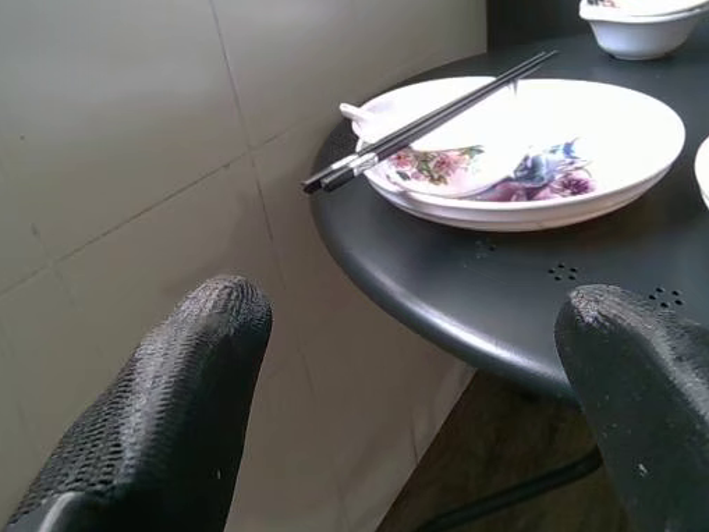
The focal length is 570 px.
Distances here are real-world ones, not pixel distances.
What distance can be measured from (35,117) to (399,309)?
0.820 ft

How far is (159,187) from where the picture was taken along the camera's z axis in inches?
17.12

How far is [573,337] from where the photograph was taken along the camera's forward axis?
0.098m

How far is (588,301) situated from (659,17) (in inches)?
22.98

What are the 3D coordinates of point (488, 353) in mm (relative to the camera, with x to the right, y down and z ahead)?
(65, 42, 274)

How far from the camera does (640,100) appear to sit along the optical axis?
0.390 metres

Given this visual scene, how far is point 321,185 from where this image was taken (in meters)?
0.304

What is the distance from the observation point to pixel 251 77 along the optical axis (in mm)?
485

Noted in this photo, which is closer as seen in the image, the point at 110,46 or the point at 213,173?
the point at 110,46

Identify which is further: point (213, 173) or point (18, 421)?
point (213, 173)

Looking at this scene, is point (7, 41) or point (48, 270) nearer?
point (7, 41)

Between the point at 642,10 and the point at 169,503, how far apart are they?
74.6cm

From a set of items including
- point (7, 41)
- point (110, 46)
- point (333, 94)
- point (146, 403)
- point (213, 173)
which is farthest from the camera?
point (333, 94)

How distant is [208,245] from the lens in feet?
1.606

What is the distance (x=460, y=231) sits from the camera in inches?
13.97

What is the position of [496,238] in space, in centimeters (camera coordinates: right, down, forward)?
(8.6, -1.6, 34.1)

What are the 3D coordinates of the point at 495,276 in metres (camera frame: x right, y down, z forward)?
(0.078, 0.006, 0.312)

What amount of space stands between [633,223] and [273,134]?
0.323m

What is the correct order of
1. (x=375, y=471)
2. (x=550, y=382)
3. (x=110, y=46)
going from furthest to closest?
(x=375, y=471) → (x=110, y=46) → (x=550, y=382)

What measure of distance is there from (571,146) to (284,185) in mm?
268

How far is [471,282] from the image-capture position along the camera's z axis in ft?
1.027

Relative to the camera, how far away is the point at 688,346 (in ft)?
0.234

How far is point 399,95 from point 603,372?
1.225ft
